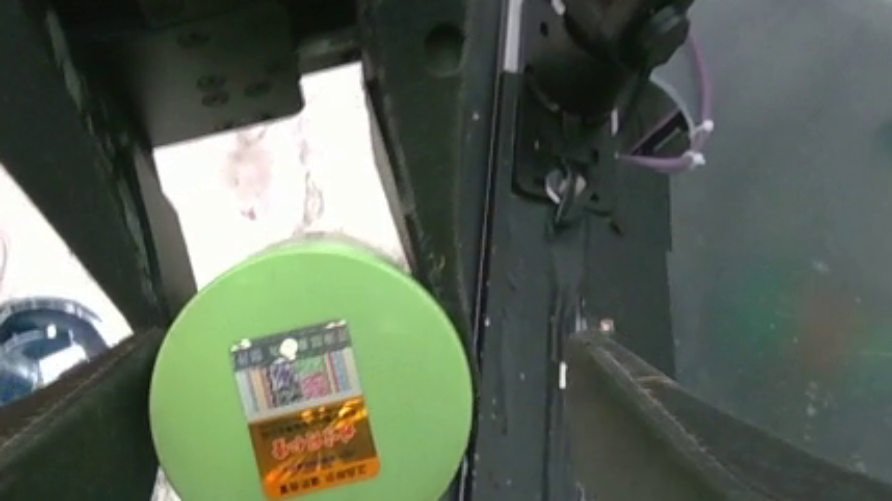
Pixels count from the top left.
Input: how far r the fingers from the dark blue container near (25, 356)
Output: 28.9 centimeters, roughly.
